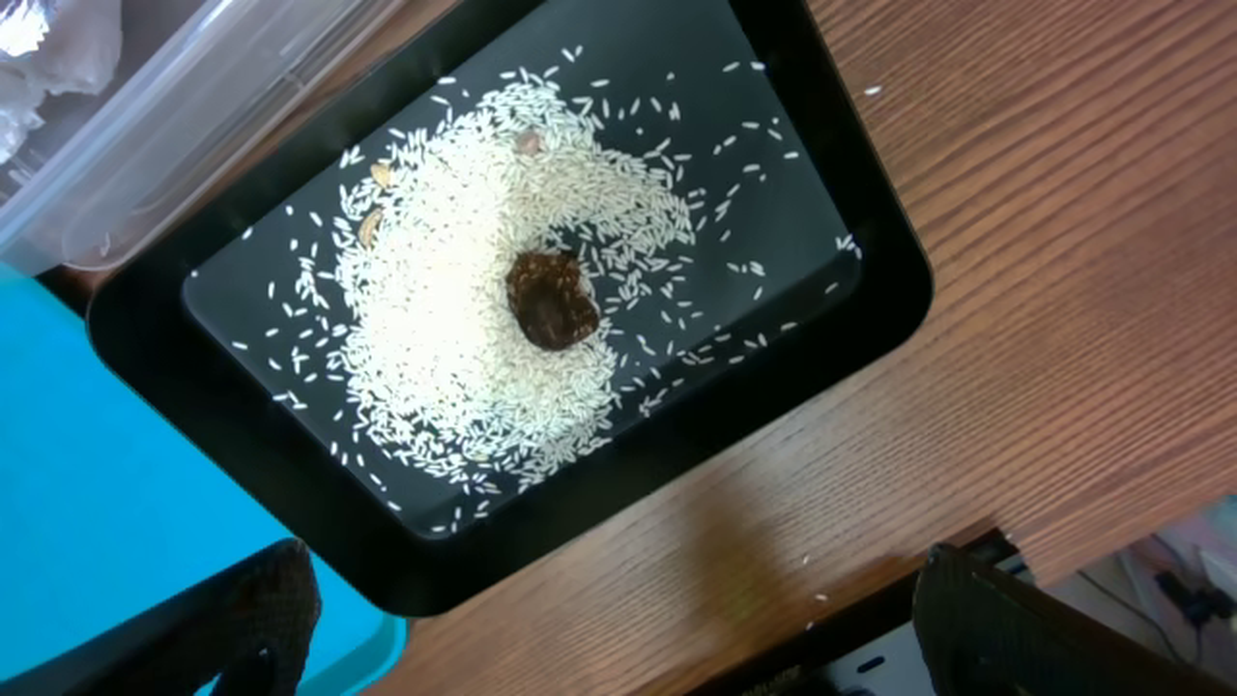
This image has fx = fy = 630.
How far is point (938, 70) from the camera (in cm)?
24.9
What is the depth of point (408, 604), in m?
0.283
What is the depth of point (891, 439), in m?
0.314
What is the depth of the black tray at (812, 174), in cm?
23.6
